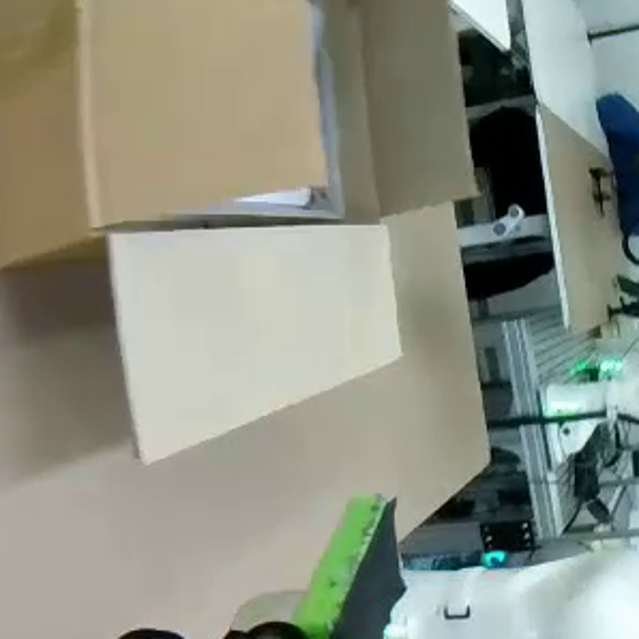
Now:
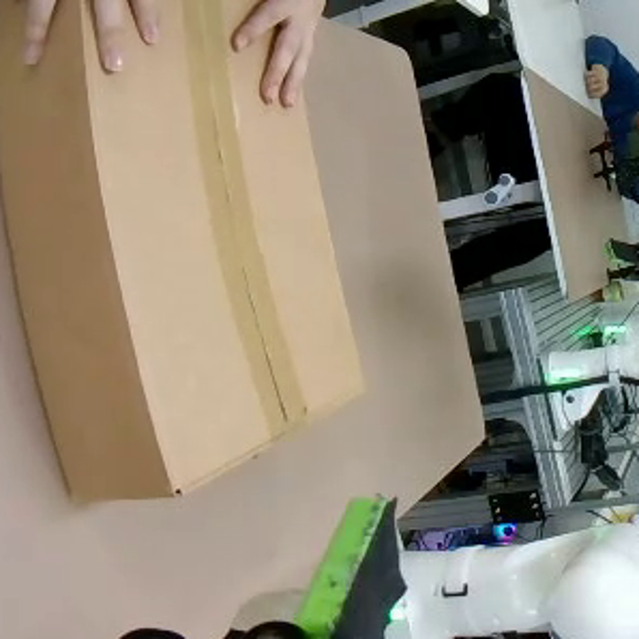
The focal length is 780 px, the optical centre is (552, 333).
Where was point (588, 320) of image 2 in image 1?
[586, 355]
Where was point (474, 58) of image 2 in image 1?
[486, 92]
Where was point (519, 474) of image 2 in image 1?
[509, 505]
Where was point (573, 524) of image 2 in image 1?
[564, 554]
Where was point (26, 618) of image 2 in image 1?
[52, 600]
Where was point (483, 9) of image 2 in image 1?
[505, 43]
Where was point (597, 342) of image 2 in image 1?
[594, 377]
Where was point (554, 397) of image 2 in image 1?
[550, 429]
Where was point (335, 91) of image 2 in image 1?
hidden
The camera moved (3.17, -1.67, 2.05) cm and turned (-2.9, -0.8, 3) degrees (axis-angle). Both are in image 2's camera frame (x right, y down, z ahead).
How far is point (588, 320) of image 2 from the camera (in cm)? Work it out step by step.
In image 1: (586, 355)
Lens distortion: small
Without the rotation = (586, 355) rotated by (2.9, 0.8, -3) degrees = (597, 313)
Shift in x = 597 - 588 = 9 px, too small to triangulate
Depth ≈ 242.9 cm
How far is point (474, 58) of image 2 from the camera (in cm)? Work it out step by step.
In image 1: (486, 92)
Lens distortion: too large to triangulate
Depth ≈ 282.4 cm
